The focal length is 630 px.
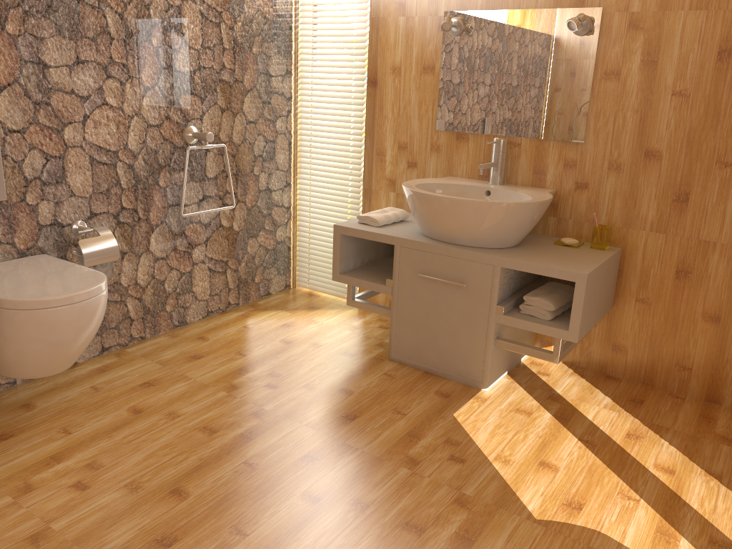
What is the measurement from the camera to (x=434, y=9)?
2.89 meters

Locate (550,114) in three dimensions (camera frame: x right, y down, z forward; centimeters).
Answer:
(78, -68, 269)

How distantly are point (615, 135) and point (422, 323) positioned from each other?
1.10 m

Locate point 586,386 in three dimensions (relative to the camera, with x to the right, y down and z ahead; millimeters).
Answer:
(931, 472, 2677)

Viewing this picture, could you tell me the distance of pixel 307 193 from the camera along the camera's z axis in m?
3.56

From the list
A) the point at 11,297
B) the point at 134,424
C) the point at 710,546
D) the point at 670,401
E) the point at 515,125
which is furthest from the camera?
the point at 515,125

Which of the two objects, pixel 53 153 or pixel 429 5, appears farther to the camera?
pixel 429 5

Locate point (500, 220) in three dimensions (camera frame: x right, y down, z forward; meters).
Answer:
(0.52, -0.21, 2.45)

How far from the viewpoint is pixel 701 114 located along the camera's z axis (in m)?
2.38

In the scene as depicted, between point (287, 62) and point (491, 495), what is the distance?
7.85 ft

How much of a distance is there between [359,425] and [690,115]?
5.59ft

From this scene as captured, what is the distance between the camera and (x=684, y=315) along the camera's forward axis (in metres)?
2.57

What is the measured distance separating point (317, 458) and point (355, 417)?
0.99ft

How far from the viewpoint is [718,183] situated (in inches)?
94.4

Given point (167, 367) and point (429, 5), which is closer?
point (167, 367)

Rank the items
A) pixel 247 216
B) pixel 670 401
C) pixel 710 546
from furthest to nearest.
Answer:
pixel 247 216
pixel 670 401
pixel 710 546

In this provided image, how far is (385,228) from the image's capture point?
282cm

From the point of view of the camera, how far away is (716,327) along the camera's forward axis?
251cm

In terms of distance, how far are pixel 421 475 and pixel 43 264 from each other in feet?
5.03

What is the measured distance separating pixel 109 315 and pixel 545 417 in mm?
1851

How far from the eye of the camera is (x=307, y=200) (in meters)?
3.56

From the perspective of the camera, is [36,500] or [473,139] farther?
[473,139]

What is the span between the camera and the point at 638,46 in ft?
8.03
